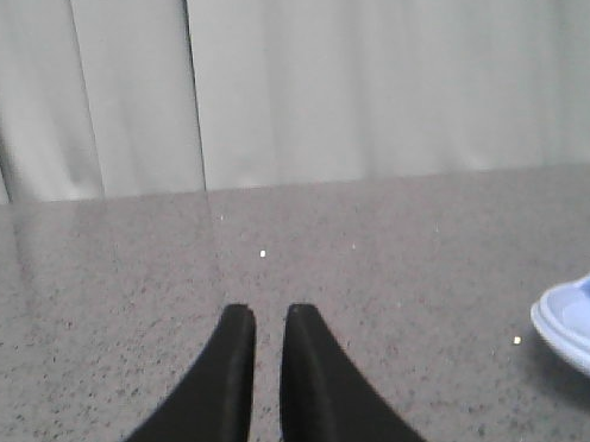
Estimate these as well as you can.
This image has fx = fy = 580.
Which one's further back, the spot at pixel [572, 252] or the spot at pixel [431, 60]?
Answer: The spot at pixel [431, 60].
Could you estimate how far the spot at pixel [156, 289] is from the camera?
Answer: 42.9 cm.
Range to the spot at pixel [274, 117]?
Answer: 63.0 cm.
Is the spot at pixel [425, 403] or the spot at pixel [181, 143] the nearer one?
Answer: The spot at pixel [425, 403].
